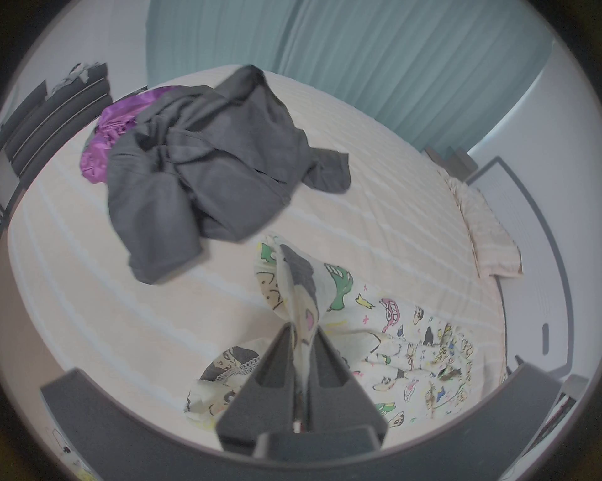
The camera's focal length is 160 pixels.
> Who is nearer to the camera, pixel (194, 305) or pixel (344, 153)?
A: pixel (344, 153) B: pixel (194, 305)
B
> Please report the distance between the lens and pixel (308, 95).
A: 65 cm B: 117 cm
A
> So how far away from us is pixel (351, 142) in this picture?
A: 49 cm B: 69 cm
A
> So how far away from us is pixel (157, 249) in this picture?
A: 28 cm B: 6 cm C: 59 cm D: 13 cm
D
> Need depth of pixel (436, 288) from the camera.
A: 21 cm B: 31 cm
B
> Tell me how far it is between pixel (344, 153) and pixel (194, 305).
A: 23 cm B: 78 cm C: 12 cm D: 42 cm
D
